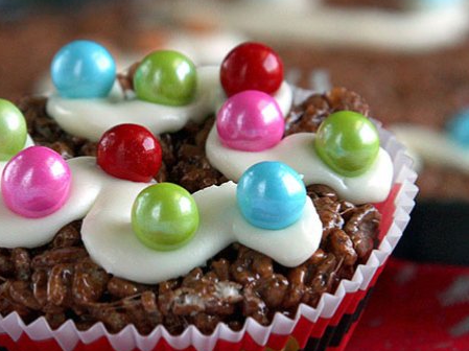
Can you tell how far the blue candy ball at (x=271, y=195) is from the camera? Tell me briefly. Estimated at 20.9 centimeters.
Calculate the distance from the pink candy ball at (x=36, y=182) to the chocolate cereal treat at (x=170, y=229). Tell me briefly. That's roughly 2.1 centimeters.
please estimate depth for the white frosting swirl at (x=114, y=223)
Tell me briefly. Roughly 21.5 centimeters.
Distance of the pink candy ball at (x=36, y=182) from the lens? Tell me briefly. Depth: 21.4 centimeters.
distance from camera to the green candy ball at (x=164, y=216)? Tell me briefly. Its depth is about 20.8 centimeters.
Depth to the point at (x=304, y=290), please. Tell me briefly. Around 21.2 centimeters.
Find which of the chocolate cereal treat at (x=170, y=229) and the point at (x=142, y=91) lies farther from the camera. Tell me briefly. It would be the point at (x=142, y=91).
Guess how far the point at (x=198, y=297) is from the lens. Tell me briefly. 20.8 centimeters.
